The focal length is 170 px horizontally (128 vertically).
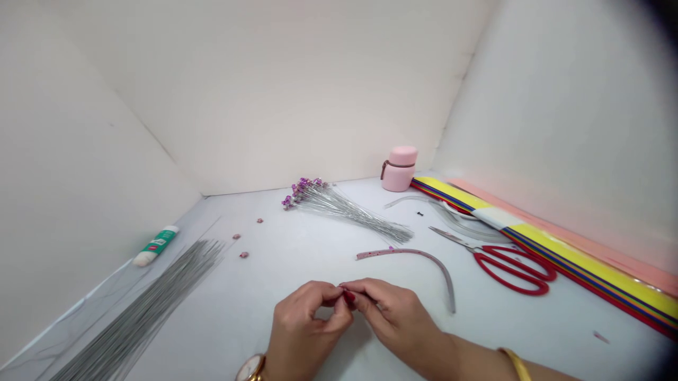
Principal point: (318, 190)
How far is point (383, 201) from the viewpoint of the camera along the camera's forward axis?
0.45 m

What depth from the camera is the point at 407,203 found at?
0.43 metres

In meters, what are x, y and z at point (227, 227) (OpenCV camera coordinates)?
(-0.225, 0.120, 0.407)

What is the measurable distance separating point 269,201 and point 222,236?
6.78 inches

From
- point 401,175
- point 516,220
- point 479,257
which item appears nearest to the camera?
point 479,257

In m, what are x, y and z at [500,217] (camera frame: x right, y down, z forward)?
(0.375, 0.074, 0.339)

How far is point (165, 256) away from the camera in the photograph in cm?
33.9

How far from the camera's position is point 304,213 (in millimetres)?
430

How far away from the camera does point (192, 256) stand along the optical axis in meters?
0.33

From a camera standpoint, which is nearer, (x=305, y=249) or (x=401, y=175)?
(x=305, y=249)

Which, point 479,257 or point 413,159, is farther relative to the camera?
point 413,159

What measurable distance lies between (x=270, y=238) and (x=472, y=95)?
704mm

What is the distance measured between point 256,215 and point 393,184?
0.41 m

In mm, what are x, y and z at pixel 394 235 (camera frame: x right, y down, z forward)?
(155, 121, 338)

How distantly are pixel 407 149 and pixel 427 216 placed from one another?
0.23 m

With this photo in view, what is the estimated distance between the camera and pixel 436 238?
33.0cm

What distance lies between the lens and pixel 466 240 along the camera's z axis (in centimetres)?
31.8

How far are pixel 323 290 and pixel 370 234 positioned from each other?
19.3 centimetres

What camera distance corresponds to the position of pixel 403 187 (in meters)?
0.50

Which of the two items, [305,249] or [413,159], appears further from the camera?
[413,159]

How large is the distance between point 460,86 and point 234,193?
785 mm

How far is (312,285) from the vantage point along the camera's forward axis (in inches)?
7.65

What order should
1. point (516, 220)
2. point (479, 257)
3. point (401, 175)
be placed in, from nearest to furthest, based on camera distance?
point (479, 257), point (516, 220), point (401, 175)
